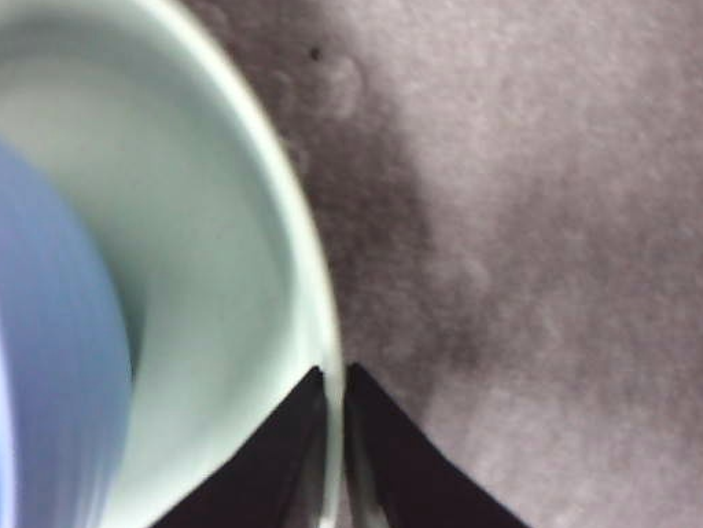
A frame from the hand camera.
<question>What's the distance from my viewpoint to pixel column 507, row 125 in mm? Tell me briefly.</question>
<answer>Roughly 127 mm.</answer>
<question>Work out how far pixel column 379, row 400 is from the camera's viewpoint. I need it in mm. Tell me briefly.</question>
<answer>Pixel column 379, row 400 sits about 105 mm away.</answer>
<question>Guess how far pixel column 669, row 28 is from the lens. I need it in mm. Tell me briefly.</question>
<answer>Approximately 116 mm.</answer>
